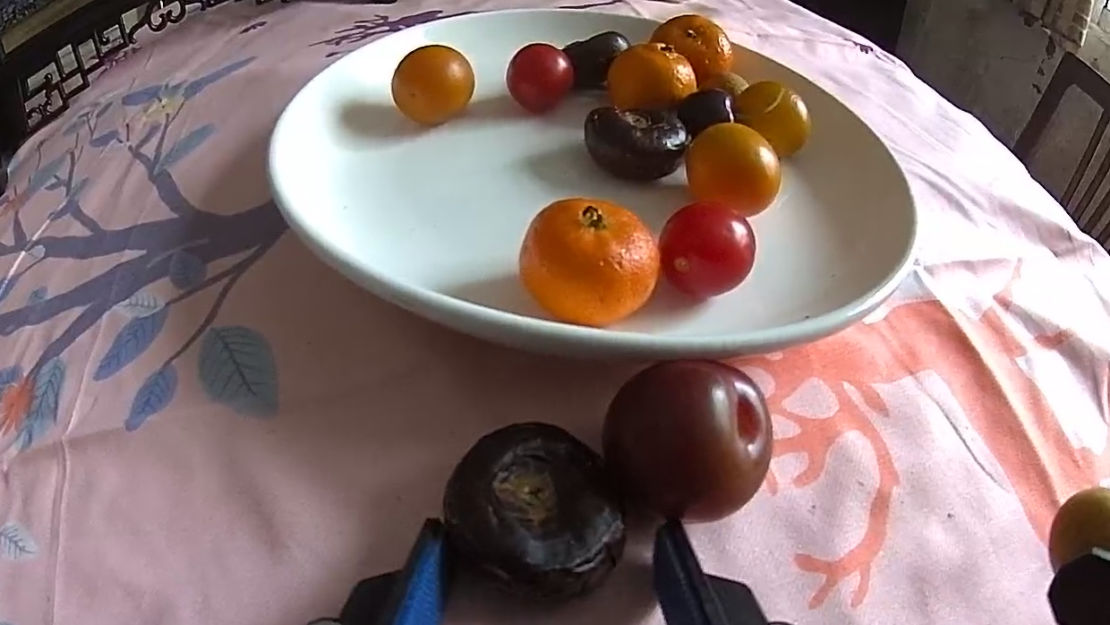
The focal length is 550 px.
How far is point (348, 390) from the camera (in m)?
0.152
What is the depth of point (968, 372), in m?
0.167
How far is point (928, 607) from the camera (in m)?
0.119
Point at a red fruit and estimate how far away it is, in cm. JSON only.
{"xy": [707, 244], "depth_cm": 15.1}
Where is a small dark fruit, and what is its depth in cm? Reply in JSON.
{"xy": [632, 143], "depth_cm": 19.1}
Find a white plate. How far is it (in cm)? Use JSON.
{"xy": [423, 217], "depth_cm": 18.6}
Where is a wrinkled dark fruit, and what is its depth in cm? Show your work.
Pixel: (533, 511)
Opposite edges: (460, 462), (619, 558)
Apparent size = sqrt((619 - 460)**2 + (558 - 462)**2) = 186 px
Physical size ~ 4.0 cm
Distance = focal length * physical size / apparent size = 550 * 4.0 / 186 = 11.8 cm
